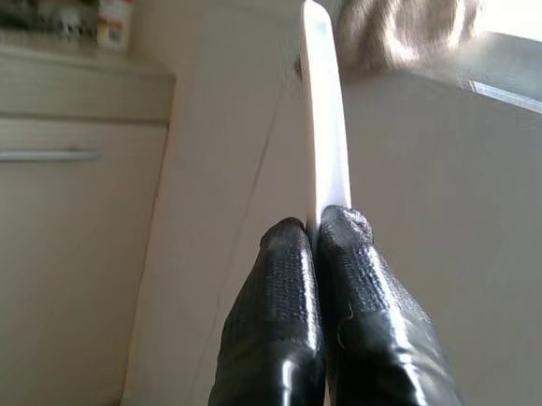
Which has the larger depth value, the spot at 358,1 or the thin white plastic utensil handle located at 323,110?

The spot at 358,1 is farther.

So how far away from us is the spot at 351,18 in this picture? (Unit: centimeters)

The depth is 33.4 centimeters.

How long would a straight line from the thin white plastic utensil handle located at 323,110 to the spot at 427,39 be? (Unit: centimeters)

That's roughly 29.4 centimeters.

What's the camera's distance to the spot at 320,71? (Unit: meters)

0.106 meters.

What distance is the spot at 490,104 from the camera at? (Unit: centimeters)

The spot at 490,104 sits about 27.2 centimeters away.

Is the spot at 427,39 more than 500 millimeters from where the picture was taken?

No.

